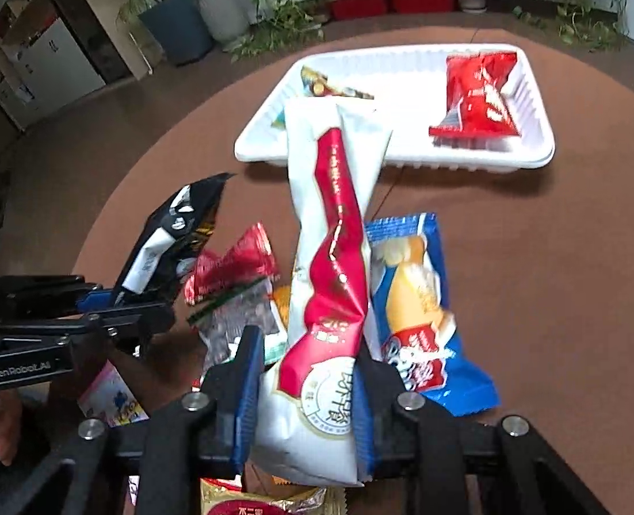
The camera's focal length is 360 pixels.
What's the camera depth reading for point <420, 134>? Tell me briefly.
Roughly 30.9 centimeters from the viewpoint.

Please compare point <72, 3> and point <580, 215> and say which is nearer to the camera. Tell me briefly.
Point <580, 215> is the nearer one.

Judging by depth only, is point <568, 181> nearer to the viewer than point <357, 502>? Yes or no?
No.

